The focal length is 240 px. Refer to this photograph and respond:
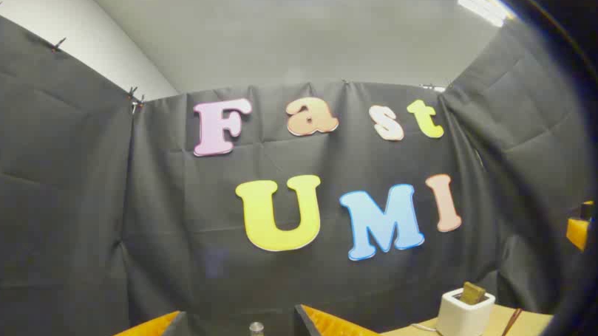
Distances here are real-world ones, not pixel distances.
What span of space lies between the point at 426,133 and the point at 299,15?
5.850ft

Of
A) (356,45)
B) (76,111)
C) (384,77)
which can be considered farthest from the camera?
(384,77)

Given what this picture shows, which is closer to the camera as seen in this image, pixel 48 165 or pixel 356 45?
pixel 48 165

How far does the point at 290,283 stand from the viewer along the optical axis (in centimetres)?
79.6

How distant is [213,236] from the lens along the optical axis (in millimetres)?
842

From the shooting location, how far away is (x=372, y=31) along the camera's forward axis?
2.015 m

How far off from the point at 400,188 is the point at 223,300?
923 millimetres

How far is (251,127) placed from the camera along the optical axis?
110.8cm

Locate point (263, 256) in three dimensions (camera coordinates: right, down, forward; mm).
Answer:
(-123, 381, 831)

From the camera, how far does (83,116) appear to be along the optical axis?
0.685 m

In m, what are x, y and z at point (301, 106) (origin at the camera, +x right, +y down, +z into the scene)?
(0.027, -0.356, 1.183)

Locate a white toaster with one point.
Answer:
(465, 316)

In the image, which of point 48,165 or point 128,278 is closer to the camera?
point 48,165

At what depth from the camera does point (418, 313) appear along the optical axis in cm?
77.2

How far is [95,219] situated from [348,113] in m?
1.304

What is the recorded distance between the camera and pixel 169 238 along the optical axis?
80.8 cm

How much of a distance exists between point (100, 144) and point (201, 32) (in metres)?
2.103

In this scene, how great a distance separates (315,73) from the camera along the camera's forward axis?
2672 mm
